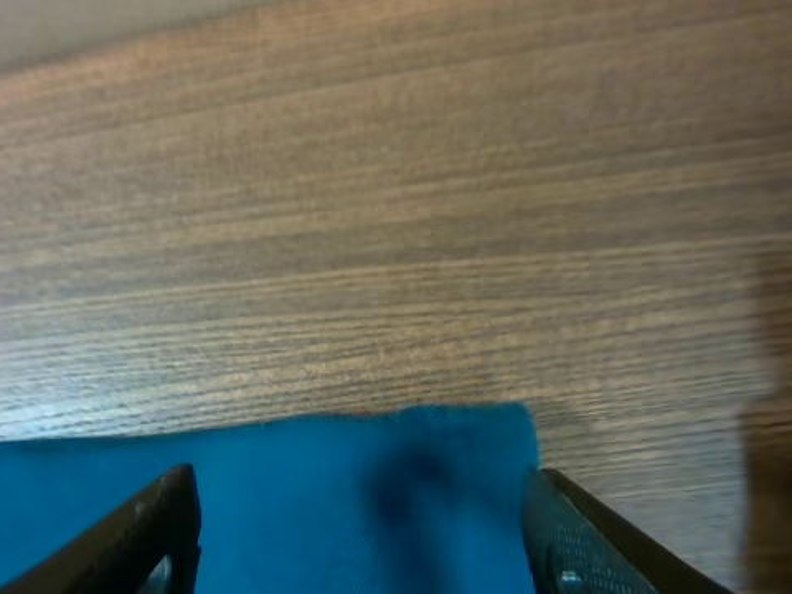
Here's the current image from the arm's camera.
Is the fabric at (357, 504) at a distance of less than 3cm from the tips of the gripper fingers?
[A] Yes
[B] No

B

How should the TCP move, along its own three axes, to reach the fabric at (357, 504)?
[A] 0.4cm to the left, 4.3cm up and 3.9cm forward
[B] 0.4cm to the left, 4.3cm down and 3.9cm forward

B

